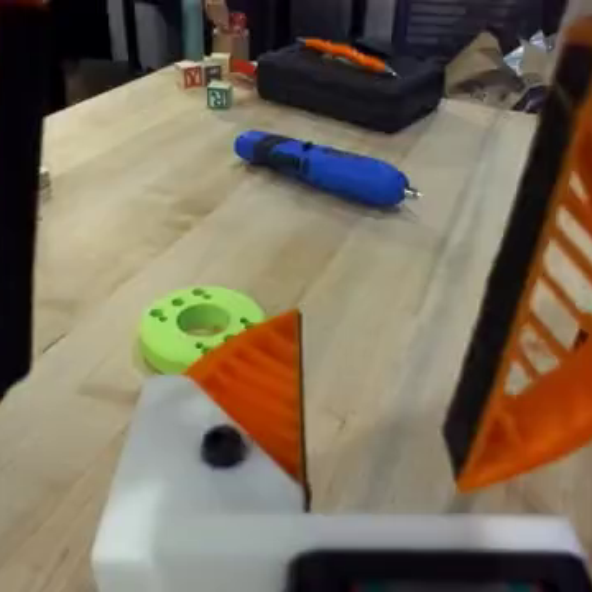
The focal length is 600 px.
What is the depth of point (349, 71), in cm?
81.2
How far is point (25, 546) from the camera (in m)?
0.298
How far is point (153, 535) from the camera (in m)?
0.100
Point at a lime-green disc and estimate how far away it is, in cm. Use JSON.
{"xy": [191, 321], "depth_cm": 43.2}
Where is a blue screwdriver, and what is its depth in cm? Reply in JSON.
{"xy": [359, 178], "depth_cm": 59.9}
